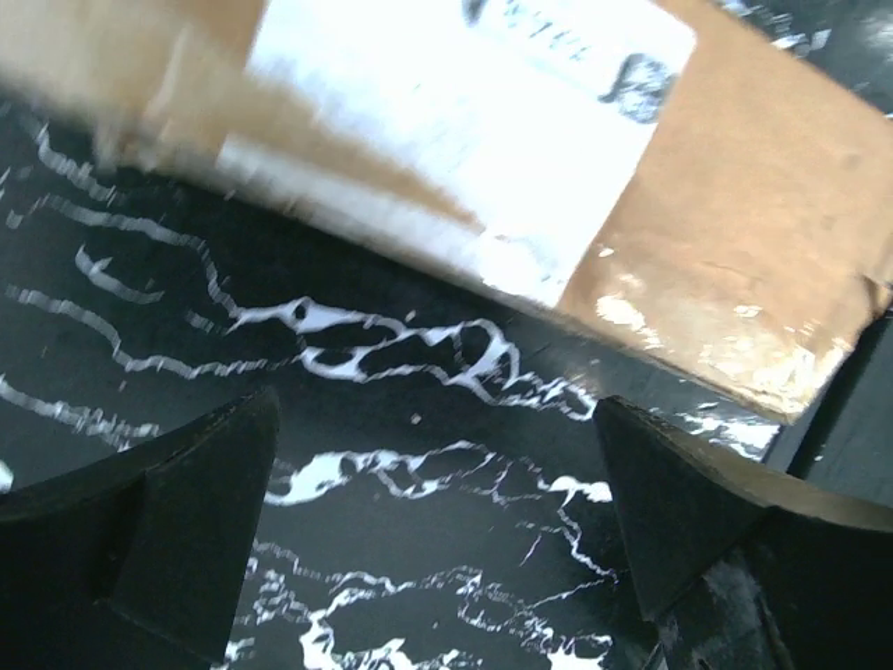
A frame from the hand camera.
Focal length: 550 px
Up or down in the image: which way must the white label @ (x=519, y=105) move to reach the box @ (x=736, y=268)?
down

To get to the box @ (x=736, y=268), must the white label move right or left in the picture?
right

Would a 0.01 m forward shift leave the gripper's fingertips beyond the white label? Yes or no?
no

